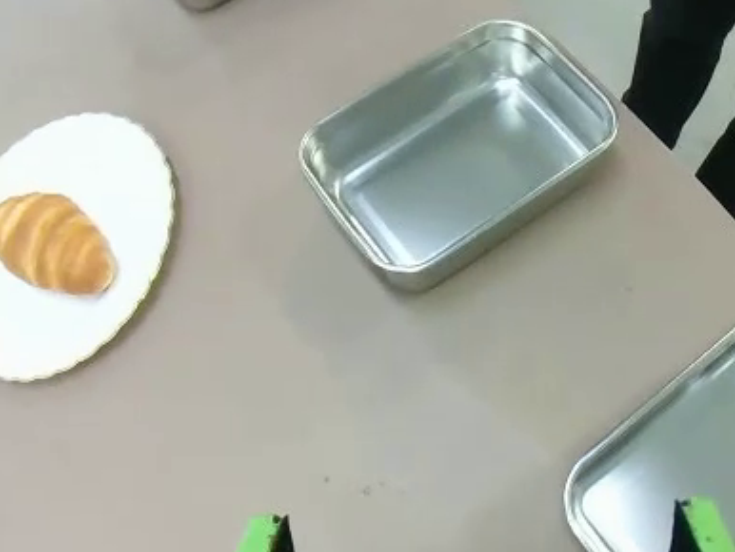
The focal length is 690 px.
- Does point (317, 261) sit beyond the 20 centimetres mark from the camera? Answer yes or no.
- Yes.
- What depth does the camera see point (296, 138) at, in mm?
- 504 millimetres.
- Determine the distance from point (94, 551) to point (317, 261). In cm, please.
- 24.9 centimetres.
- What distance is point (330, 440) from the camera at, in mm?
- 414 millimetres.
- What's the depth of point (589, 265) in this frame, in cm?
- 42.7 centimetres.
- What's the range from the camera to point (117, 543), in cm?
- 41.1 centimetres.
